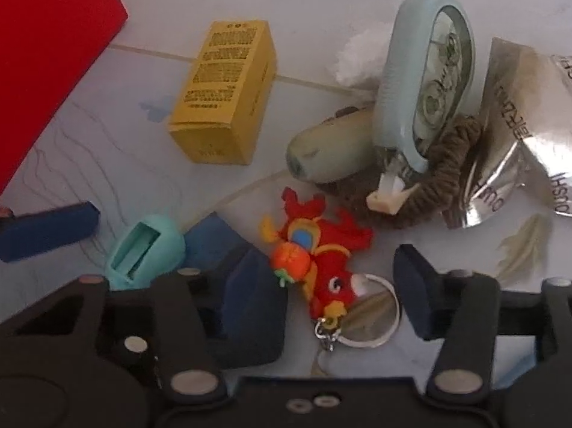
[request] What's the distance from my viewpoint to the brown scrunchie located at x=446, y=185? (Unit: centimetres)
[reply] about 16 cm
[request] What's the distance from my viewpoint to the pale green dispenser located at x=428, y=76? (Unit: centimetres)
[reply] about 17 cm
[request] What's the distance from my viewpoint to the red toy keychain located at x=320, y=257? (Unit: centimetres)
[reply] about 16 cm
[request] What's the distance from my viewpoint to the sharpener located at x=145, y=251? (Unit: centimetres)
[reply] about 17 cm
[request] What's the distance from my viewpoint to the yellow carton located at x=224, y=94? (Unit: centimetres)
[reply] about 19 cm
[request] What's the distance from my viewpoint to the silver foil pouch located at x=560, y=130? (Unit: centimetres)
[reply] about 15 cm
